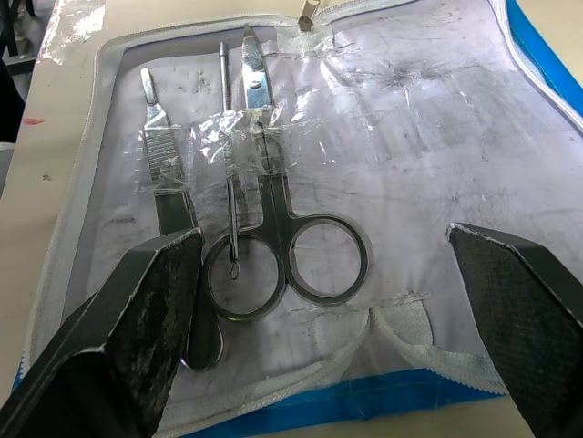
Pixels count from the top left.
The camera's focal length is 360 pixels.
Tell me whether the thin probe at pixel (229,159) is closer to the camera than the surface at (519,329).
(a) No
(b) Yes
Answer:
a
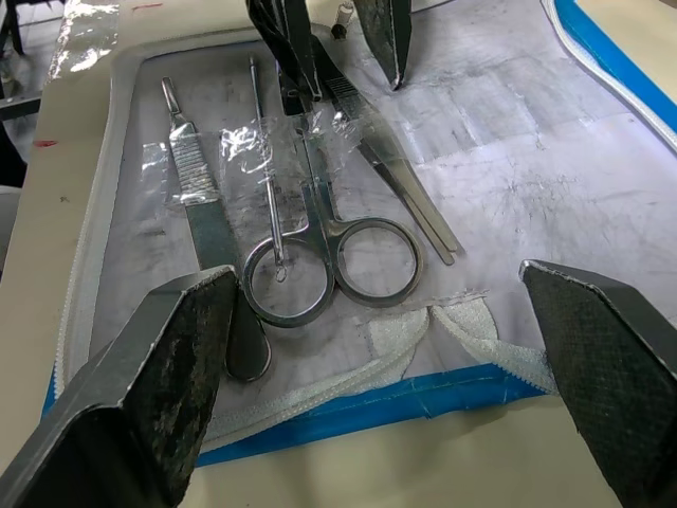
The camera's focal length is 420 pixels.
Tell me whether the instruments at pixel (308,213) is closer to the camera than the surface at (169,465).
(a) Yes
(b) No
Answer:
b
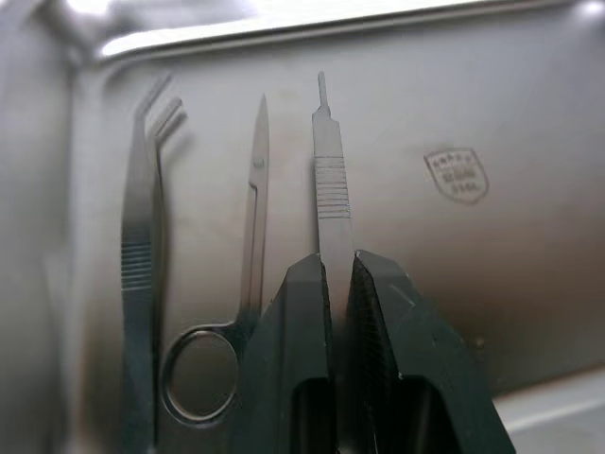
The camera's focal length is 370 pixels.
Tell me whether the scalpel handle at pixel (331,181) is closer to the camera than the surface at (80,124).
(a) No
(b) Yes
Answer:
b
